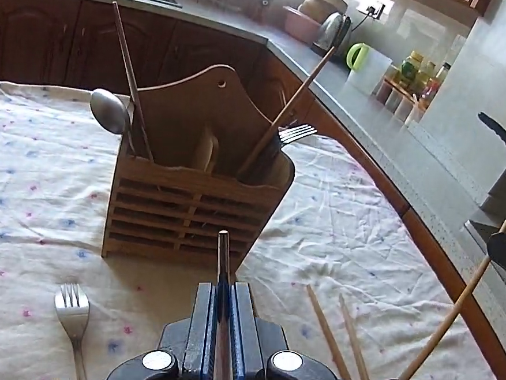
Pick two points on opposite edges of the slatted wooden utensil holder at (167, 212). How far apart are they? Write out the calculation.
True size ≈ 18.6 cm
Edges: (189, 263), (221, 66)
Size in pixels = √((221 − 189)² + (263 − 66)²) = 200 px
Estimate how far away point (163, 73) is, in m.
1.28
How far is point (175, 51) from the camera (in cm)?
123.3
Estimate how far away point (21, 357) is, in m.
0.22
